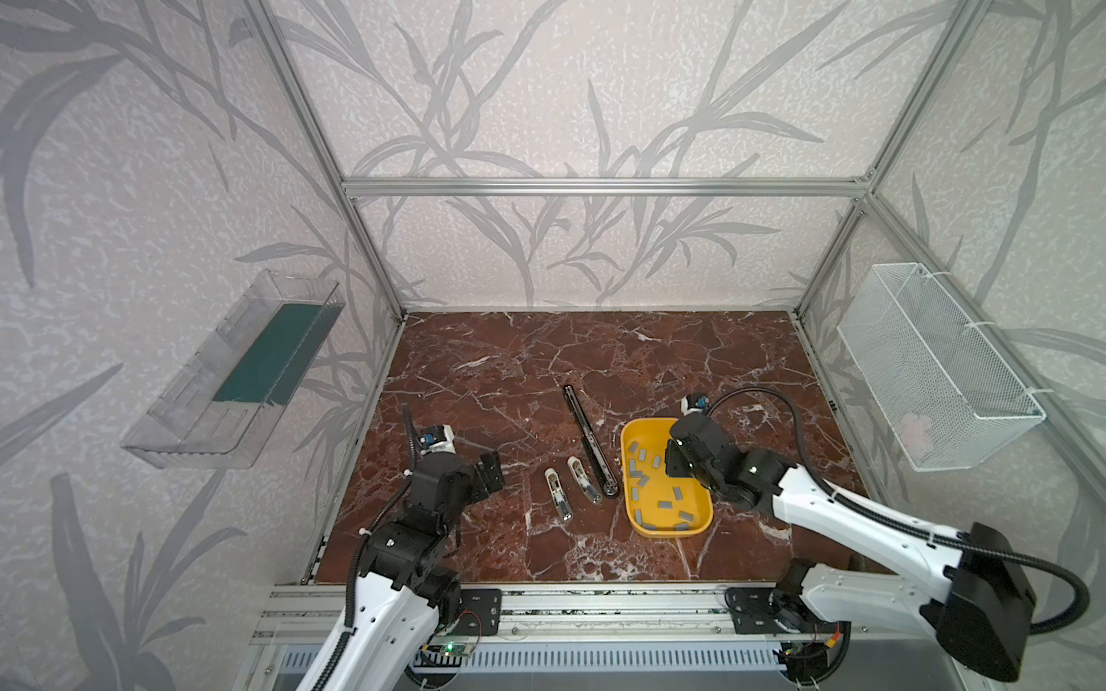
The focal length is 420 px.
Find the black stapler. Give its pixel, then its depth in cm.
(597, 458), 91.7 cm
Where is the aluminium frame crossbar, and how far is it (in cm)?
(812, 186), 97.0 cm
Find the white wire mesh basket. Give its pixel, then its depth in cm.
(937, 410), 78.7 cm
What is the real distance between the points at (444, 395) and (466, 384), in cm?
5.8
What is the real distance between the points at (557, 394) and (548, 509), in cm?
28.2
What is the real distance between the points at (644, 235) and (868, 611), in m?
0.861
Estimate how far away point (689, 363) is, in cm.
111.8
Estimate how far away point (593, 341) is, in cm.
117.1
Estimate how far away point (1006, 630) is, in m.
0.421
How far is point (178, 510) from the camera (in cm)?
60.8
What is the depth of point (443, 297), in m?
1.249
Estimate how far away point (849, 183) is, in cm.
96.5
